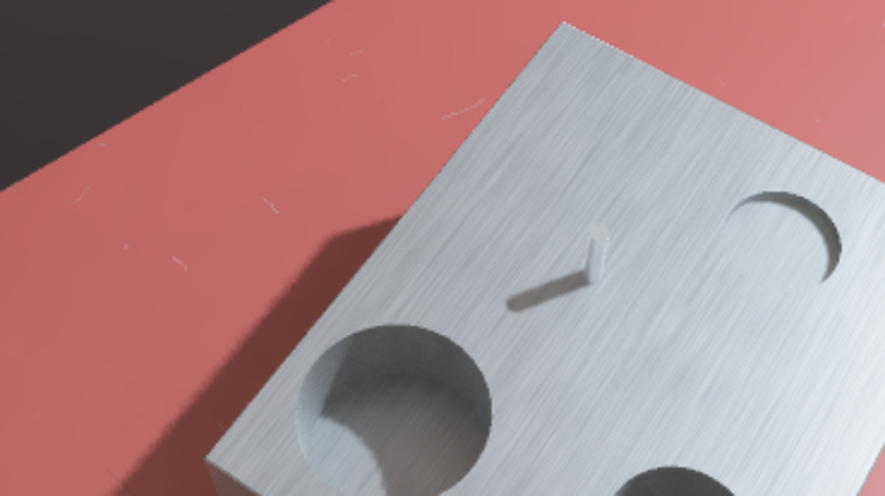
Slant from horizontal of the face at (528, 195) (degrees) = 0
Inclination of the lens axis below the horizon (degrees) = 59
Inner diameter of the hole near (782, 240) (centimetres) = 3
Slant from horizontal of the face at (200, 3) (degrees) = 90
